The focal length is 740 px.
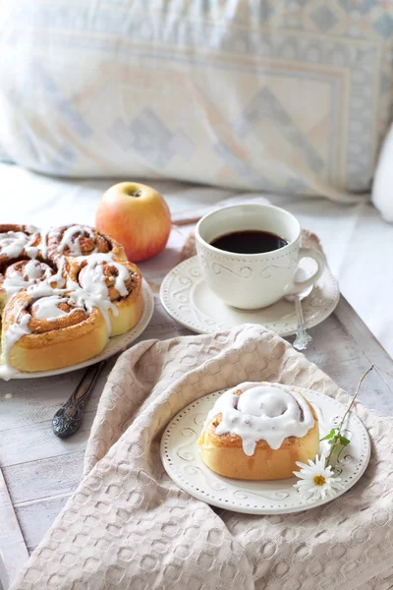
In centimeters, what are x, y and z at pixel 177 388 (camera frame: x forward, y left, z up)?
(80, 2, -10)

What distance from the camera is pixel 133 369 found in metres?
0.87

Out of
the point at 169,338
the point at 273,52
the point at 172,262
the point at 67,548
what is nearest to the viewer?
the point at 67,548

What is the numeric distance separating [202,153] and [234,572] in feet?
3.36

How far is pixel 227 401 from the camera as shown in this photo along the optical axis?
0.72 m

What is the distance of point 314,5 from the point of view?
54.0 inches

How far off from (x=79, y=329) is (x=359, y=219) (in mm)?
780

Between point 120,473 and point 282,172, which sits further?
point 282,172

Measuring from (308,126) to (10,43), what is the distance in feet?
2.09

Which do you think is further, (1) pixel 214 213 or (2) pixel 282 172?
(2) pixel 282 172

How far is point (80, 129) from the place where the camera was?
1.53 meters

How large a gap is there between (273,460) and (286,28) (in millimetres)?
960

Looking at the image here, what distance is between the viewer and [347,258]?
1.40 metres

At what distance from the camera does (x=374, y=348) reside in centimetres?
94

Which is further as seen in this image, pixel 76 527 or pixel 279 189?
pixel 279 189

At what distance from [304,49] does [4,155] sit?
73 cm

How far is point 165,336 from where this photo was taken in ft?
3.23

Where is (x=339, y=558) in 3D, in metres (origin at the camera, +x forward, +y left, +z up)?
(0.65, -0.13, -0.23)

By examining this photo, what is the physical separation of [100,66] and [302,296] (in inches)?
28.0

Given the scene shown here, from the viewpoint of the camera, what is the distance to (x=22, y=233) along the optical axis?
1079mm

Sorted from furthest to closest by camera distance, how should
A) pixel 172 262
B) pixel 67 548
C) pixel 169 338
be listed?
1. pixel 172 262
2. pixel 169 338
3. pixel 67 548

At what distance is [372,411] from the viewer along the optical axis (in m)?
0.78

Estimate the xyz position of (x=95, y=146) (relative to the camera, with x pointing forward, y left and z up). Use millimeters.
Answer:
(1534, 209, 309)
